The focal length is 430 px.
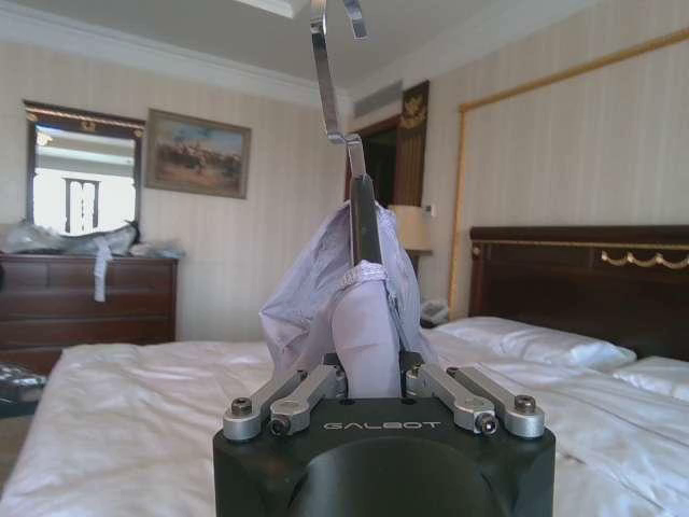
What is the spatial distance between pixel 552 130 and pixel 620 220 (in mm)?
615

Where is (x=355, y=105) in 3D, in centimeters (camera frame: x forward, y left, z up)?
(403.0, -8.9, 151.5)

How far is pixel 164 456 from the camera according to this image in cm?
81.9

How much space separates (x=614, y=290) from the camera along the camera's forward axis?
6.247ft

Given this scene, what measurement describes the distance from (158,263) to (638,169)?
2.87 m

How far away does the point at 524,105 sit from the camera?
2400mm

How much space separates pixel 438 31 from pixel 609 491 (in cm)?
293.6

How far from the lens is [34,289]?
2.63 metres

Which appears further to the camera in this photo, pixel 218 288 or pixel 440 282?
pixel 218 288

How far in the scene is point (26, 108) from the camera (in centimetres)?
288.2

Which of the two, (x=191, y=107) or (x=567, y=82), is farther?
(x=191, y=107)

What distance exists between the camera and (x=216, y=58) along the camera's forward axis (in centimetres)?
348.7

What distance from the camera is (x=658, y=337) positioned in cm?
175.3

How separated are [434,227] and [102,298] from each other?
2306mm

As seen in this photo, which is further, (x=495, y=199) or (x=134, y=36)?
(x=134, y=36)

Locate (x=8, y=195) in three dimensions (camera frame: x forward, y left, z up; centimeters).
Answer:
(292.2, 235.0, 47.8)

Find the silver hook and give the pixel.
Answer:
(324, 75)

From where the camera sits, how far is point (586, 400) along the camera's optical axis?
111.9 centimetres
